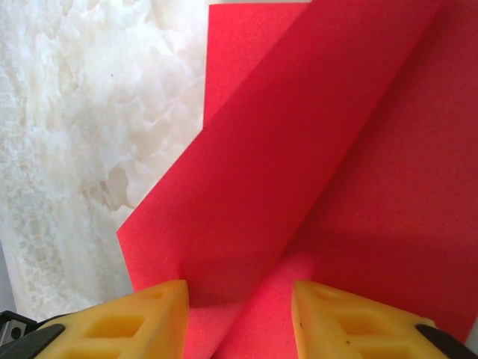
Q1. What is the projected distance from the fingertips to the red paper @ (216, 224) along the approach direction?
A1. Something like 1.4 cm.

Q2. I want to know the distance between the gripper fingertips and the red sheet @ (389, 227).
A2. It measures 4.8 cm.

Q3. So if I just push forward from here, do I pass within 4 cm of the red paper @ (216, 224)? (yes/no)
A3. Yes.

